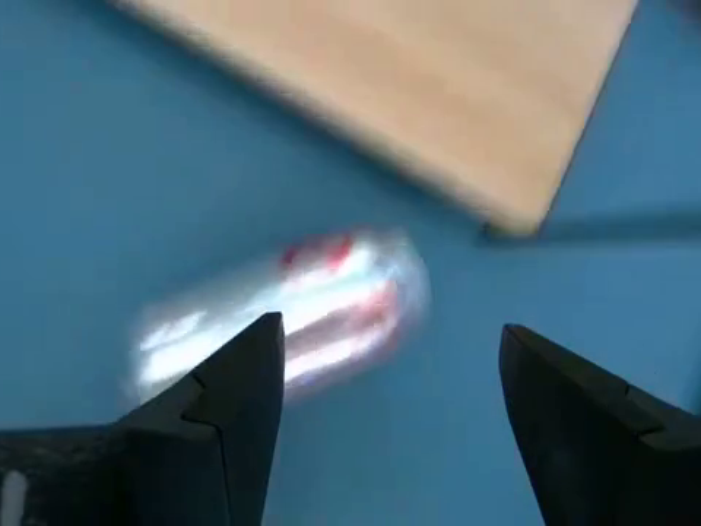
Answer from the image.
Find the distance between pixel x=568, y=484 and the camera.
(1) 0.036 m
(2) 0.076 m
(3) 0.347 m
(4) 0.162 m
(2) 0.076 m
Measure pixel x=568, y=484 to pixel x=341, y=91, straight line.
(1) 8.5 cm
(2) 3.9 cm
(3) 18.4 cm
(3) 18.4 cm
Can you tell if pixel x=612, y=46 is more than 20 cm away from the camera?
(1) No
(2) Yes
(2) Yes
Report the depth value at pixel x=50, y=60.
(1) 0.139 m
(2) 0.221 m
(2) 0.221 m
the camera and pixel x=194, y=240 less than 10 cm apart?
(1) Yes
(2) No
(2) No
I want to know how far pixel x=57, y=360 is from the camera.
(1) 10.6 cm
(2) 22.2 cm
(2) 22.2 cm
